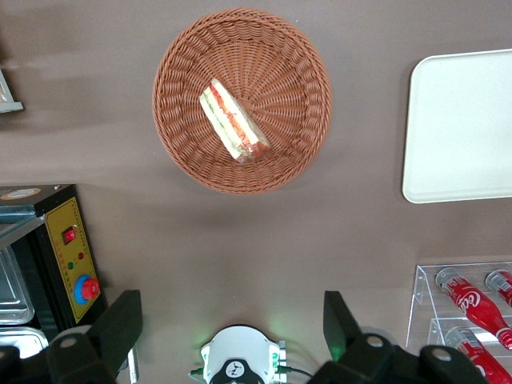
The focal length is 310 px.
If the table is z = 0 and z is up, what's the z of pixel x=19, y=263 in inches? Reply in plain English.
Measured up from the table, pixel x=19, y=263 is at 5.2 inches.
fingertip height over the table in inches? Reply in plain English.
The tool tip's height over the table is 17.4 inches.
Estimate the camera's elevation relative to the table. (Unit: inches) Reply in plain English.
The camera is 22.8 inches above the table.
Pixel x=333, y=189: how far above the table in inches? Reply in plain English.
Relative to the table, the height of pixel x=333, y=189 is 0.0 inches.
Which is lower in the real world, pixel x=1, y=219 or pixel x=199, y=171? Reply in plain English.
Of pixel x=1, y=219 and pixel x=199, y=171, pixel x=199, y=171 is lower.
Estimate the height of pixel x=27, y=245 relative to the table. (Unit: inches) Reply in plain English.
Relative to the table, the height of pixel x=27, y=245 is 5.3 inches.
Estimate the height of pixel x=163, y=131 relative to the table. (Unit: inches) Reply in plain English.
Pixel x=163, y=131 is 2.2 inches above the table.
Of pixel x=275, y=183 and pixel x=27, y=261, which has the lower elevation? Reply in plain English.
The one that's lower is pixel x=275, y=183.
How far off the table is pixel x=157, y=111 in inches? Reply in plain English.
Measured up from the table, pixel x=157, y=111 is at 2.2 inches.
